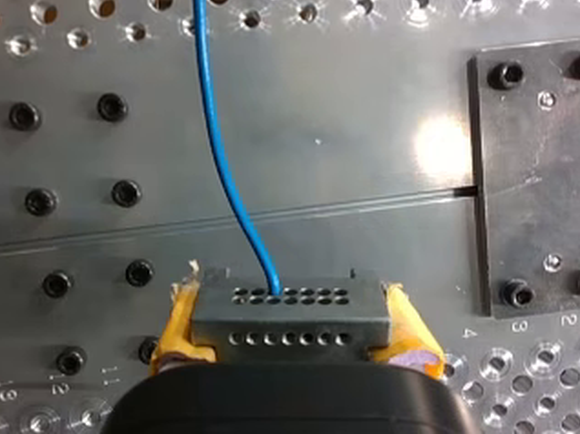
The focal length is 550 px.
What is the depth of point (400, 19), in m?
0.20
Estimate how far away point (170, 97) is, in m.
0.20
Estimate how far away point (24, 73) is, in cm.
19.2
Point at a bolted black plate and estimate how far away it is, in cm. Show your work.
Position in the image: (544, 121)
Edges: (540, 44), (547, 310)
Size in the image = √((547 - 540)² + (310 - 44)²) = 266 px
Real size ≈ 9.8 cm
Distance from the camera = focal length × real size / size in the image = 550 × 9.8 / 266 = 20.3 cm
